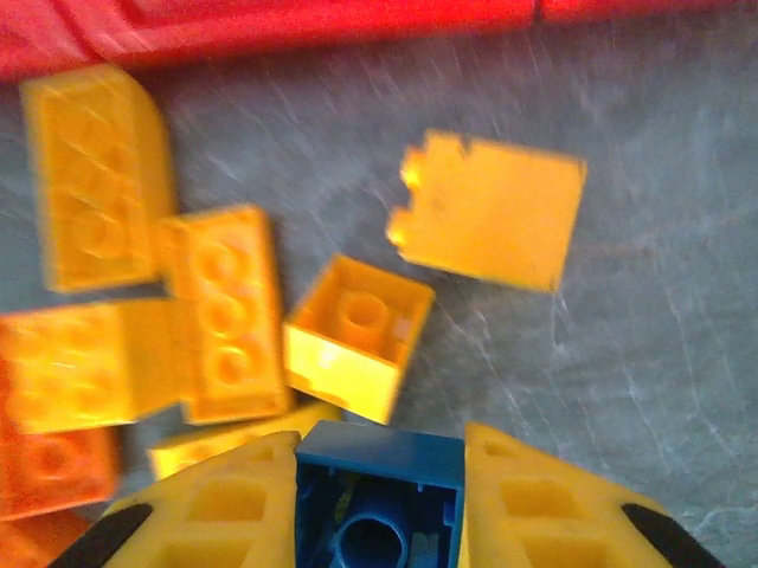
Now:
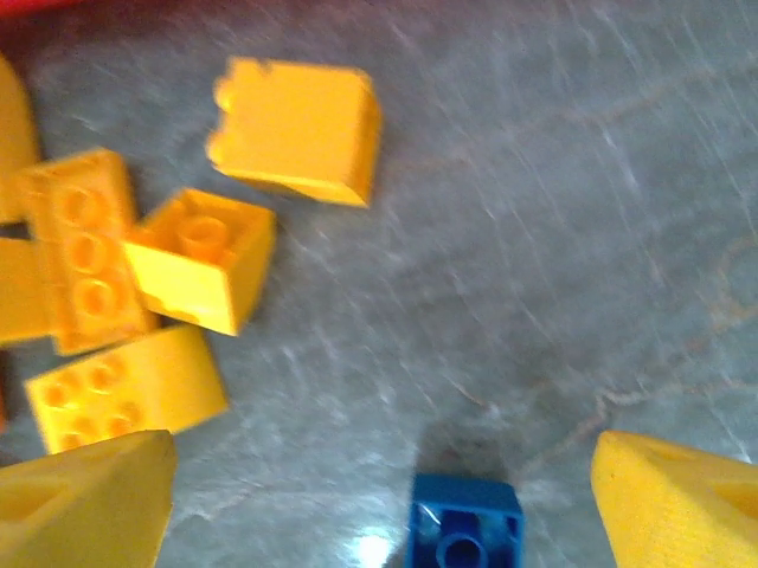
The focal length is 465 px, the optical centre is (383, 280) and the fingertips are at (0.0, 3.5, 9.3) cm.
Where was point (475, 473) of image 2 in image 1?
out of view
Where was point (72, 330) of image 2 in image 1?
[204, 397]
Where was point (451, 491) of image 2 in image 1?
out of view
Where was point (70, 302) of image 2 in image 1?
[203, 366]
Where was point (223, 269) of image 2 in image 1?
[396, 366]
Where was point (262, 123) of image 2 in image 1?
[458, 209]
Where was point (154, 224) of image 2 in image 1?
[311, 300]
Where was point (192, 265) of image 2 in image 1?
[361, 357]
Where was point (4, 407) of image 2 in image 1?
[119, 461]
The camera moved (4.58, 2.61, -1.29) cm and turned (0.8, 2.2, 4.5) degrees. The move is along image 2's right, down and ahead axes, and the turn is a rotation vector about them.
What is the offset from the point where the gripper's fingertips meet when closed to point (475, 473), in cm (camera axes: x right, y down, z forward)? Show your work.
In image 1: out of view, so can't triangulate
Depth ≈ 15.0 cm
Right of the camera = (x - centre x) × depth / focal length = (475 - 383) × 15.0 / 465 = 3.0 cm
Down from the camera = (y - centre y) × depth / focal length = (473 - 280) × 15.0 / 465 = 6.2 cm
From the fingertips = (right, down, depth) - fingertips = (3.0, 6.2, 15.0) - (0.0, 3.5, 9.3) = (3.0, 2.7, 5.7) cm
Between the fingers? no
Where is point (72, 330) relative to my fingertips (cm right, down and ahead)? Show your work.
In image 1: (204, 397)
Lens distortion: small
Corrected for the turn = (204, 397) rotated by (-0.8, -2.2, -4.5) degrees = (193, 420)
Parallax in x = 193 - 72 = 121 px
Pixels from centre = 193 - 383 = -190 px
Depth = (focal length × move right - pixels from centre × move ahead) / parallax = (465 × 4.58 - (-190) × (-1.29)) / 121 = (2129.7 - 245.1) / 121 = 1884.6 / 121 = 15.6 cm
Right of the camera = (x - centre x) × depth / focal length = (72 - 383) × 15.6 / 465 = -10.4 cm
Down from the camera = (y - centre y) × depth / focal length = (330 - 280) × 15.6 / 465 = 1.7 cm
From the fingertips = (right, down, depth) - fingertips = (-10.4, 1.7, 15.6) - (0.0, 3.5, 9.3) = (-10.4, -1.8, 6.3) cm
Between the fingers? no
